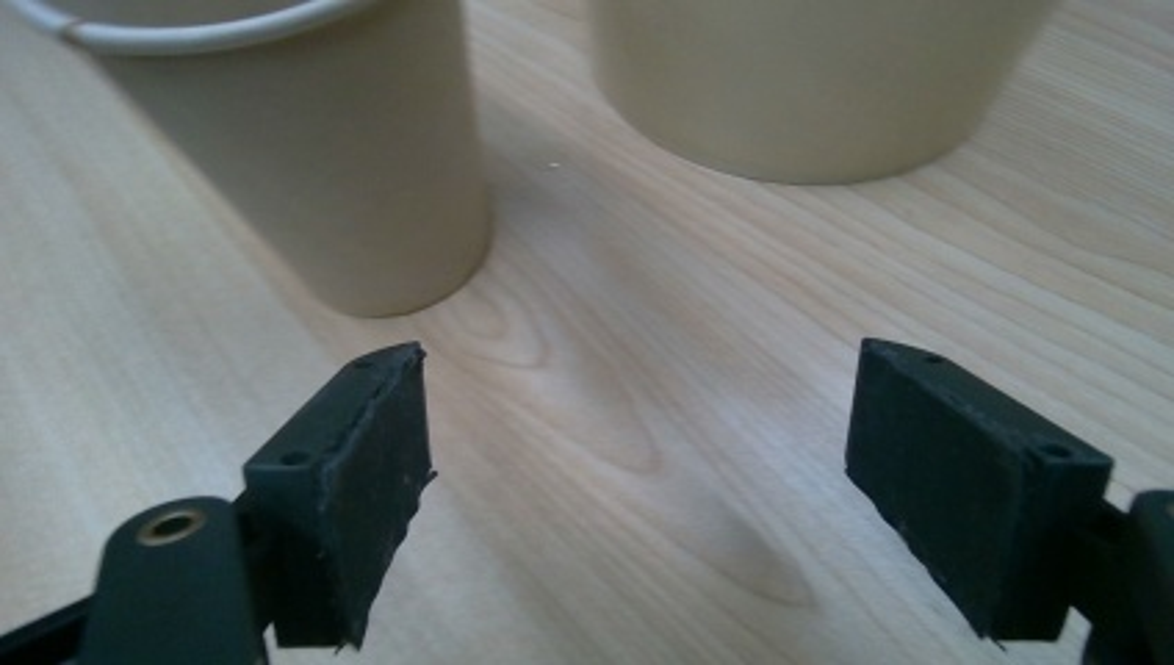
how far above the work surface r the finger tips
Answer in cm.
2.7cm.
